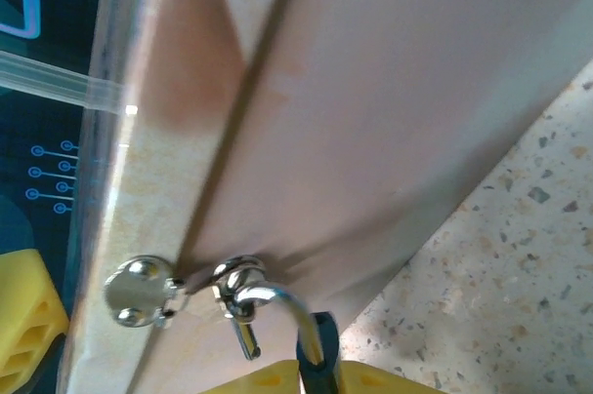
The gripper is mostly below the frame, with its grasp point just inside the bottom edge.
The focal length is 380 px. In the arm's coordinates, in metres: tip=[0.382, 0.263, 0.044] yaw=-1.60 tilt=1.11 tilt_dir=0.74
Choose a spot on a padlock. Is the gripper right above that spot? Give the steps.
Padlock: pixel (324, 343)
Going straight down, the gripper lands at: (319, 379)
Error right in the image ≈ 0.000 m
Error up in the image ≈ 0.009 m
Image right, in the arm's axes = (cos(yaw), sin(yaw)) = (cos(-1.60), sin(-1.60)) = (-0.029, -1.000)
Image up, in the arm's axes = (-sin(yaw), cos(yaw)) = (1.000, -0.029)
Move = error right * image right + error up * image up = 0.000 * (-0.029, -1.000) + 0.009 * (1.000, -0.029) = (0.009, 0.000) m
New position = tip + move = (0.382, 0.263) + (0.009, 0.000) = (0.391, 0.263) m
Length of the move = sqrt(0.009^2 + 0.000^2) = 0.009 m
Lined up (within 0.02 m)? 0.009 < 0.02, so yes
